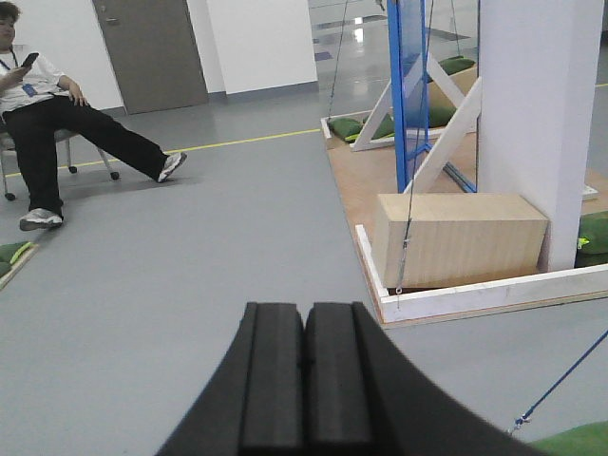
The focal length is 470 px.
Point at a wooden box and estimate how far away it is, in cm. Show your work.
Pixel: (469, 237)
Endpoints: (459, 194), (459, 284)
Apparent size = 284 − 194 = 90 px
Actual size ≈ 30.0 cm
Depth = focal length × actual size ÷ apparent size = 470 × 30.0 ÷ 90 = 156.7 cm
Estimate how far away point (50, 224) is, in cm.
259.4
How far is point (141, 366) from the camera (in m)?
1.49
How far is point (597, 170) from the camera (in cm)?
238.1
